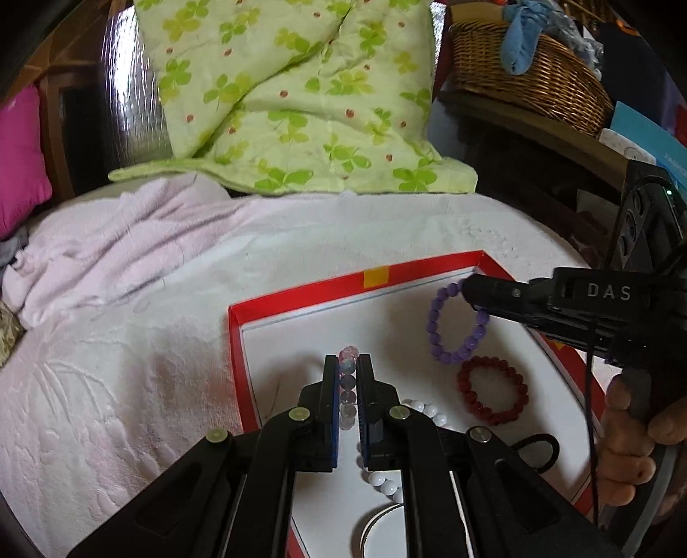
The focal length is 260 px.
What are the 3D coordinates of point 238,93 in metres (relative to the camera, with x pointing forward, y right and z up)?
(0.433, -0.238, 0.457)

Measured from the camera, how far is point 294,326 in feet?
0.68

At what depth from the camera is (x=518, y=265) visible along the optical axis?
318 millimetres

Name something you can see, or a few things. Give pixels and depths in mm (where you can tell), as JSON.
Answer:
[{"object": "red bracelet", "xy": [492, 391]}, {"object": "red-rimmed tray", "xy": [301, 296], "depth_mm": 208}, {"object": "pale pink bracelet", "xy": [348, 386]}]

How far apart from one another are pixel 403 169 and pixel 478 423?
48.3 centimetres

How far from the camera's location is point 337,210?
379 millimetres

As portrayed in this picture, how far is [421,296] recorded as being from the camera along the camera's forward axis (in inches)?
9.39

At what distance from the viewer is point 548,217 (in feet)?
2.12

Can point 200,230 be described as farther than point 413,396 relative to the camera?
Yes

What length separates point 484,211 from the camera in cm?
45.3

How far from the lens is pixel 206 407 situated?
15.6 cm

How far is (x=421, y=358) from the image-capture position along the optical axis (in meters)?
0.19

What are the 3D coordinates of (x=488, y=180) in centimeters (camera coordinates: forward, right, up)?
(86.2, 57.5, 45.2)

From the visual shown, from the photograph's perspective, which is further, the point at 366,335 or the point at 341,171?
the point at 341,171

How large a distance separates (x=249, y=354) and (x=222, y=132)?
581 millimetres

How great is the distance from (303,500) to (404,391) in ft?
0.33

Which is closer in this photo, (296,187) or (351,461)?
(351,461)

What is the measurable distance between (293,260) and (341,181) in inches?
9.14
